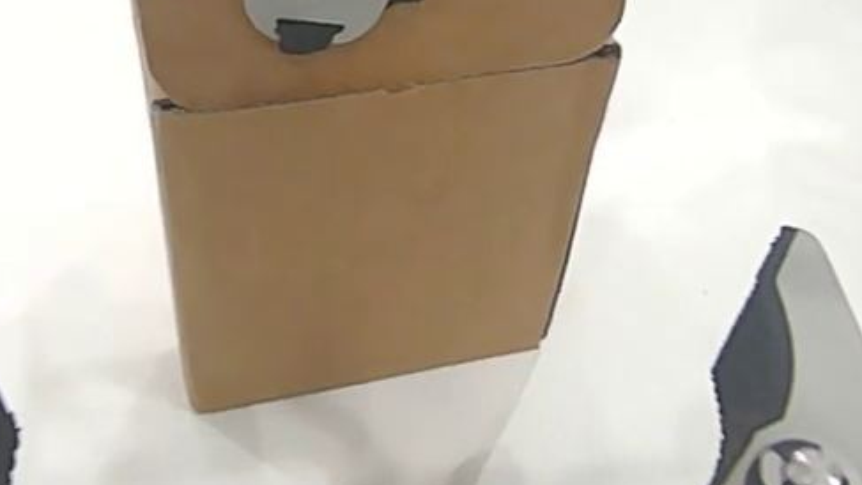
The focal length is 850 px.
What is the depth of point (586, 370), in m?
0.195
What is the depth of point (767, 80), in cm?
28.5
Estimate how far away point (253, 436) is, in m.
0.181
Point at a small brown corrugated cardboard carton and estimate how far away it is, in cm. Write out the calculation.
Position in the image: (372, 206)
Edge pixels: (156, 155), (605, 104)
Size in the image = √((605 - 156)² + (155 - 104)²) = 452 px
True size ≈ 8.1 cm
Distance from the camera = focal length · true size / size in the image = 850 · 8.1 / 452 = 15.2 cm
